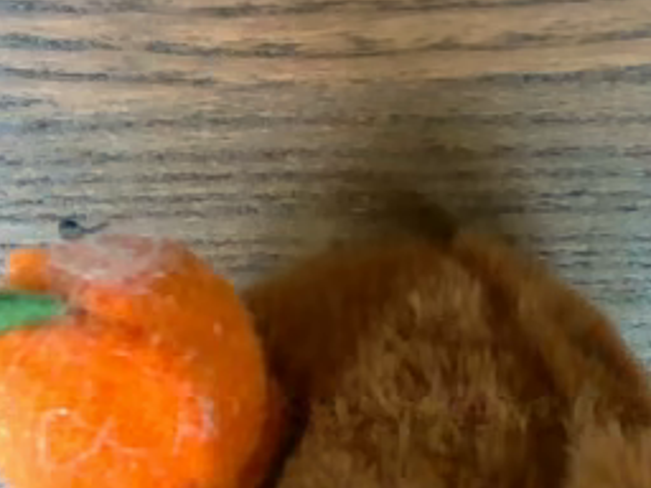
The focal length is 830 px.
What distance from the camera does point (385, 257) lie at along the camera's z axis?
8.8cm

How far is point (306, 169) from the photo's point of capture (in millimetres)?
95

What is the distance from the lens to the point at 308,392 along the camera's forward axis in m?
0.08

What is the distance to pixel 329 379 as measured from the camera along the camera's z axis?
0.250 ft

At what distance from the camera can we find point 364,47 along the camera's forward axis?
8.9cm

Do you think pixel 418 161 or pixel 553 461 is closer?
pixel 553 461

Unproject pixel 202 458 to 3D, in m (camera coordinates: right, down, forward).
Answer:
(-0.009, 0.017, 0.066)

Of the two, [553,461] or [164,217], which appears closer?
[553,461]

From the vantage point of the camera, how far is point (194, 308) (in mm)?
67

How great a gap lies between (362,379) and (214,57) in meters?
0.04

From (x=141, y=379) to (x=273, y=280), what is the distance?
0.106ft

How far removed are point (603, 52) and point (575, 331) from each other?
0.03 m

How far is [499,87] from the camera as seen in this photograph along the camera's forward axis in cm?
9.0

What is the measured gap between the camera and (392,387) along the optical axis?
2.90 inches

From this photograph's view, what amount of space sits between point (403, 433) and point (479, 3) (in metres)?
0.05

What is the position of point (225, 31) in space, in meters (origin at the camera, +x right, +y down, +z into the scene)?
(-0.010, -0.022, 0.090)

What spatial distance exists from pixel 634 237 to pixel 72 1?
0.220ft

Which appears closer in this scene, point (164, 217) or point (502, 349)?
point (502, 349)

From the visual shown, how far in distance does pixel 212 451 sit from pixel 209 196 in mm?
38

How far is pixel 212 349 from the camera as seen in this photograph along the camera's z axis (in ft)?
0.22

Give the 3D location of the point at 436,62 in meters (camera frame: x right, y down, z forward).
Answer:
(0.012, -0.020, 0.089)
